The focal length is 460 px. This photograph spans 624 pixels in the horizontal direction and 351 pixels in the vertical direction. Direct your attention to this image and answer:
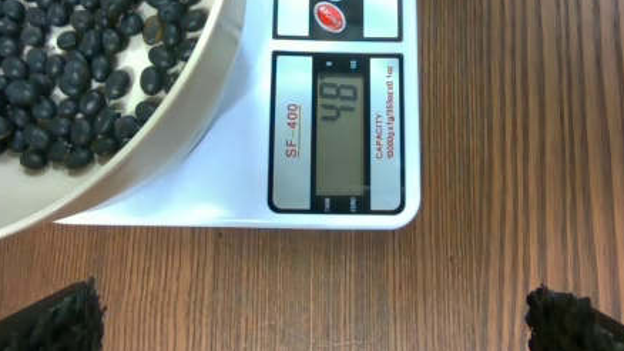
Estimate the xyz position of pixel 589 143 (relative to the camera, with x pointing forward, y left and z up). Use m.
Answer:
(0.198, -0.122, 0.014)

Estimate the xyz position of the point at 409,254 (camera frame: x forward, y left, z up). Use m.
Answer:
(0.203, -0.043, -0.034)

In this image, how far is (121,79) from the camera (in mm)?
178

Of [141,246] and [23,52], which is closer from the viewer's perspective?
[23,52]

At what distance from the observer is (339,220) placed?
189 mm

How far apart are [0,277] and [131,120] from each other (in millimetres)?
115

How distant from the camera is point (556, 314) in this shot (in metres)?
0.092

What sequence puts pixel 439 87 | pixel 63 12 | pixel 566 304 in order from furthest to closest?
pixel 439 87 → pixel 63 12 → pixel 566 304

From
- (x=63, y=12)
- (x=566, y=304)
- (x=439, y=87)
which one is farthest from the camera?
(x=439, y=87)

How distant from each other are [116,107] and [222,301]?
9.5cm

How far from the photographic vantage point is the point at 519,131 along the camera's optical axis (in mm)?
202

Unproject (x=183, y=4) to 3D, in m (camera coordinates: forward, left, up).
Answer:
(0.178, 0.050, 0.066)

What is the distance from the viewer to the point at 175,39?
0.175 m

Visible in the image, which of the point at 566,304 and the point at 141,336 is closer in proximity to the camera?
the point at 566,304

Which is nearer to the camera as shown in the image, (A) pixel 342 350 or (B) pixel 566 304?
(B) pixel 566 304

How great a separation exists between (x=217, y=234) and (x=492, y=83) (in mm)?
142

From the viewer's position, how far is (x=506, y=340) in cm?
19.5

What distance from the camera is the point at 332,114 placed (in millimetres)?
193

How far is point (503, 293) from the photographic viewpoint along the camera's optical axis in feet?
0.647

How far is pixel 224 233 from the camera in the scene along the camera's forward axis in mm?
213

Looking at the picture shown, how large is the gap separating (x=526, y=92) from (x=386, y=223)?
0.291 ft

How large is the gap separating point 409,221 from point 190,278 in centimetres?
10.1
